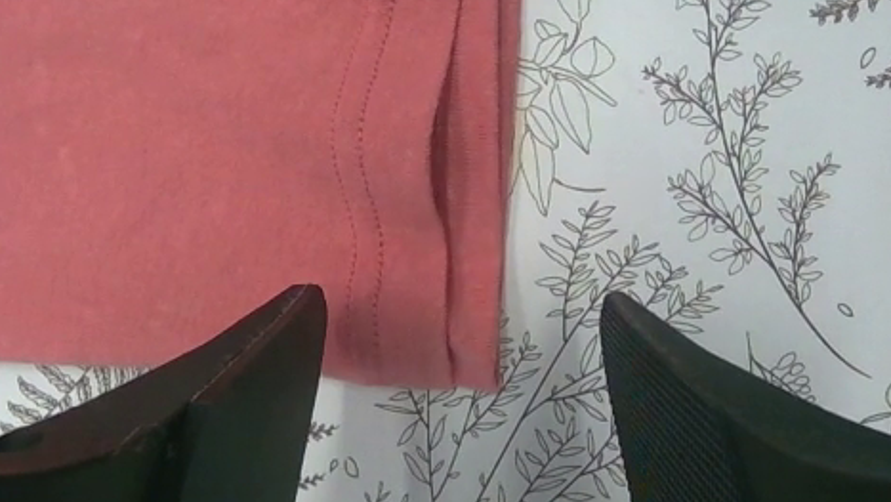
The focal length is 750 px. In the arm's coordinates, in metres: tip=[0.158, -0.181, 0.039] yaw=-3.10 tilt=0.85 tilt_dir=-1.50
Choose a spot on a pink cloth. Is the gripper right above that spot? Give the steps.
Pink cloth: at (193, 73)
Where the gripper would land: (462, 290)
Gap right in the image ≈ -0.064 m
Gap up in the image ≈ 0.051 m
Image right, in the arm's axes = (cos(yaw), sin(yaw)) = (cos(-3.10), sin(-3.10)) = (-0.999, -0.042)
Image up, in the arm's axes = (-sin(yaw), cos(yaw)) = (0.042, -0.999)
Move = gap right × image right + gap up × image up = -0.064 × (-0.999, -0.042) + 0.051 × (0.042, -0.999) = (0.066, -0.048) m
Target = tip + move = (0.158, -0.181) + (0.066, -0.048) = (0.224, -0.229) m
Length of the move = √(0.066² + (-0.048)²) = 0.082 m
Lined up (within 0.02 m)? 0.082 ≥ 0.02, so no
